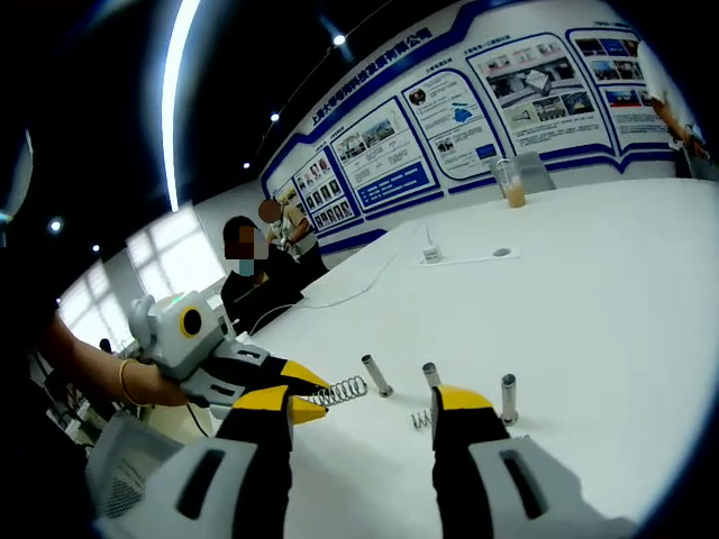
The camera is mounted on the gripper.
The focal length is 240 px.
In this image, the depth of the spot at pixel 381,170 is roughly 98.7 in.
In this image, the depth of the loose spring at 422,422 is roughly 7.5 in.
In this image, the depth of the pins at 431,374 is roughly 7.2 in.
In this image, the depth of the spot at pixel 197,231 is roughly 149.0 in.
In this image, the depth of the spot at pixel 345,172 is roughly 112.9 in.
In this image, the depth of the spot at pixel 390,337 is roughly 14.2 in.
